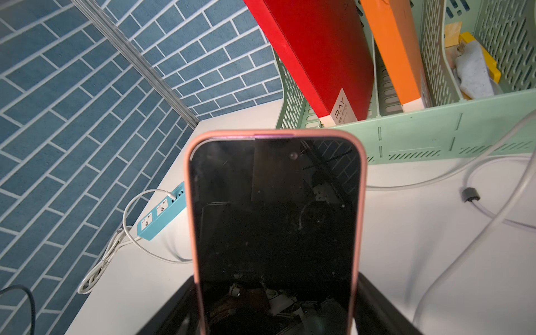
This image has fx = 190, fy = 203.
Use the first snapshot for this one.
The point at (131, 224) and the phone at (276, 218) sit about 0.70 m from each other.
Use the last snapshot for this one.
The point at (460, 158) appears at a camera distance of 0.26 m.
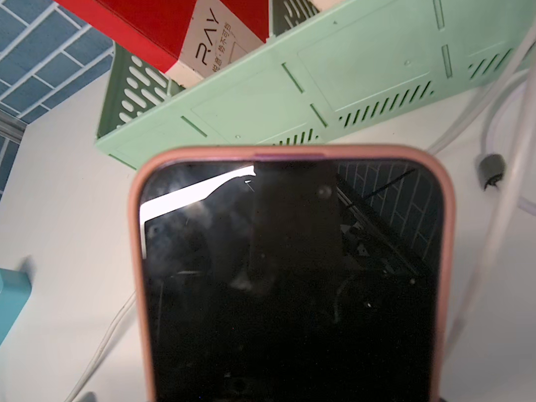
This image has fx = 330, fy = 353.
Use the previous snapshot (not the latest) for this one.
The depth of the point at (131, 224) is 0.60 m.
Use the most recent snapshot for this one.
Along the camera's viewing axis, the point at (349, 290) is 0.07 m out.
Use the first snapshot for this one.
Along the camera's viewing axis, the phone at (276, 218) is 0.08 m out.
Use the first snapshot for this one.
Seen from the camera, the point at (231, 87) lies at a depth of 0.62 m.
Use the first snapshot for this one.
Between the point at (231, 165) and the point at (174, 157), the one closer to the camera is the point at (231, 165).
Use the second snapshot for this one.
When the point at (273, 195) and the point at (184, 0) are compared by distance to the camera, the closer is the point at (273, 195).
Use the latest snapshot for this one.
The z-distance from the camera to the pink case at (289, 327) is 0.08 m.
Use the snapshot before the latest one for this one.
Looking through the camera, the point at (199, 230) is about 0.08 m away.
